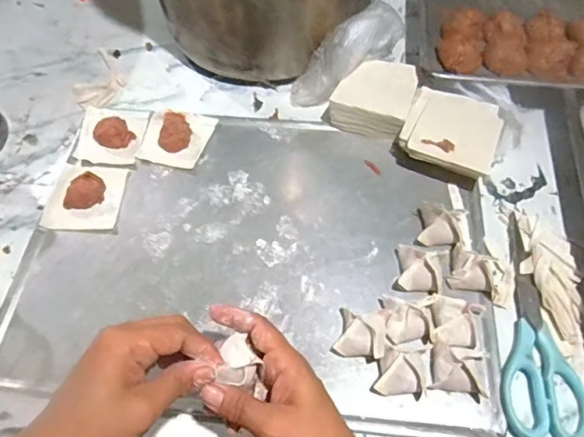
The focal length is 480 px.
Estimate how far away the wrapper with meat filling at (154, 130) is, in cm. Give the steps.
Endpoints: (135, 156), (218, 120)
Physical span ≈ 10.2 cm
Apparent span = √((218 - 135)² + (156 - 120)²) = 90 px
Depth = focal length · physical span / apparent span = 480 · 10.2 / 90 = 54.4 cm
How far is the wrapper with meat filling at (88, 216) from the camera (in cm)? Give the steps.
Endpoints: (39, 225), (128, 170)
Physical span ≈ 11.0 cm
Apparent span = √((128 - 39)² + (225 - 170)²) = 105 px
Depth = focal length · physical span / apparent span = 480 · 11.0 / 105 = 50.3 cm
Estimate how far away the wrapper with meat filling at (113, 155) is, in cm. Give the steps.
Endpoints: (79, 135), (144, 135)
Physical span ≈ 7.4 cm
Apparent span = 144 - 79 = 65 px
Depth = focal length · physical span / apparent span = 480 · 7.4 / 65 = 54.6 cm
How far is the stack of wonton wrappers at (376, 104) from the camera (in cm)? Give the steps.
Endpoints: (384, 61), (363, 135)
Physical span ≈ 8.9 cm
Apparent span = √((384 - 363)² + (135 - 61)²) = 77 px
Depth = focal length · physical span / apparent span = 480 · 8.9 / 77 = 55.5 cm
